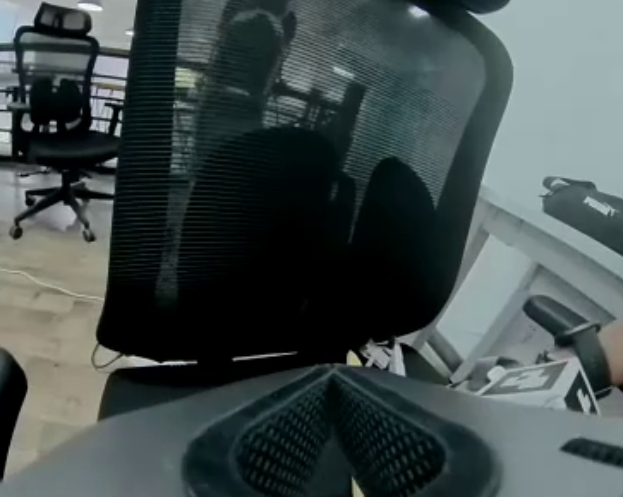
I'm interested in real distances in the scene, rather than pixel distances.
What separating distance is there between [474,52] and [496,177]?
0.811 metres

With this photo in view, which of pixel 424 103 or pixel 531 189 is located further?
pixel 531 189

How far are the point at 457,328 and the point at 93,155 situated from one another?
1.861m

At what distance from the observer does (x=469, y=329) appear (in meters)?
0.943

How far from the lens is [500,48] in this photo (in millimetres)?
263

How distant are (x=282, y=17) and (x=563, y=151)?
1071 millimetres

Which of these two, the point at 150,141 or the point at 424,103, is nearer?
the point at 150,141

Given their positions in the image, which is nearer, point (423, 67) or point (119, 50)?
point (423, 67)

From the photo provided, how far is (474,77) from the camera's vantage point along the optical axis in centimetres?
28.6

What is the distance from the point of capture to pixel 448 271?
1.253ft

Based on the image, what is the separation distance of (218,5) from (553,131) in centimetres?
115.2

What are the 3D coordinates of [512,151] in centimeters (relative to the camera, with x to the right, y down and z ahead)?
(79.9, -38.3, 82.7)

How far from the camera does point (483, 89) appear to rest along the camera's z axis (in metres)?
0.296

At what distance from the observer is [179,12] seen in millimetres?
153

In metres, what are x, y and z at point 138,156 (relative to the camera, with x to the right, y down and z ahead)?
(-0.142, -0.073, 0.185)

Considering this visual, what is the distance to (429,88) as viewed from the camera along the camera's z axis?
26.9 centimetres

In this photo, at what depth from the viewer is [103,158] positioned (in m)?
1.087

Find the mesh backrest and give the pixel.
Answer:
(292,122)
